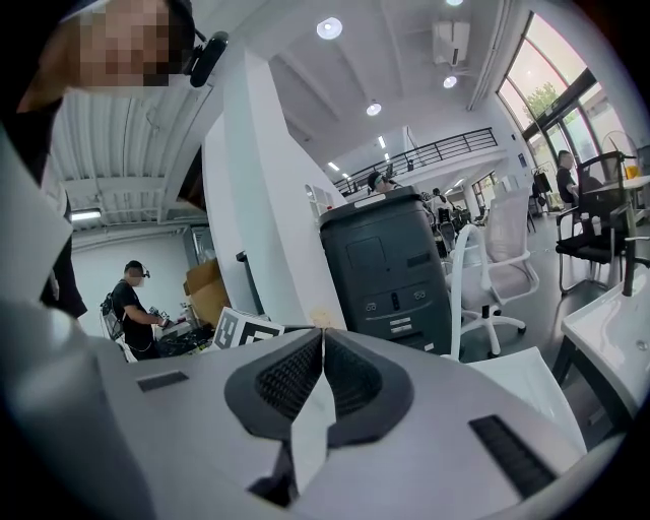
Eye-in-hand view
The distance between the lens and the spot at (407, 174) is 4566mm.
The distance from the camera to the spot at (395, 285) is 634mm.
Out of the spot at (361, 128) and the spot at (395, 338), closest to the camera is the spot at (395, 338).
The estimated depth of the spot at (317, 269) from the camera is 587mm.
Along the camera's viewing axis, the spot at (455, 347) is 194mm out.
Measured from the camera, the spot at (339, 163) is 5611mm away.
